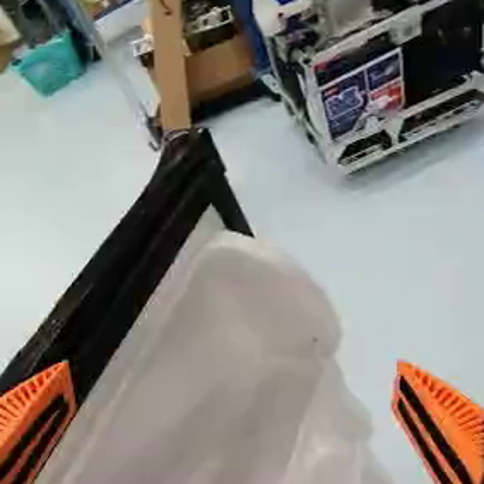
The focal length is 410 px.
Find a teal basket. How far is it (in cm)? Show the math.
Pixel: (50, 65)
Endpoints: (26, 78), (75, 53)
Size in pixels = sqrt((75 - 26)^2 + (78 - 53)^2) = 55 px
Actual size: about 47.4 cm
Distance = focal length * actual size / size in pixels = 410 * 47.4 / 55 = 353.3 cm
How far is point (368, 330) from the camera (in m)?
1.029
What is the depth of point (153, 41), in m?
1.783
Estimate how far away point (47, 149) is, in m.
2.764
